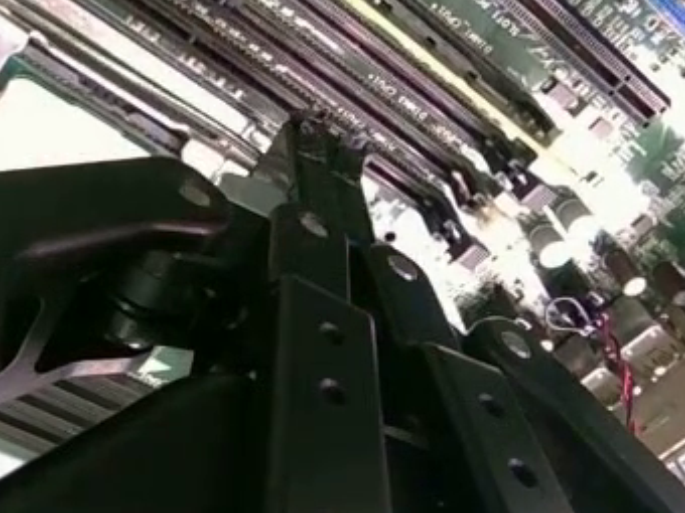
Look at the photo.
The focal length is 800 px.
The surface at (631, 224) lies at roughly 216 mm from the camera.
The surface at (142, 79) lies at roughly 166 mm from the camera.
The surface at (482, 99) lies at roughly 181 mm from the camera.
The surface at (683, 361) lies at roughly 225 mm from the camera.
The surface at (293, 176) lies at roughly 143 mm from the camera.
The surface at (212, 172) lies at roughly 176 mm from the camera.
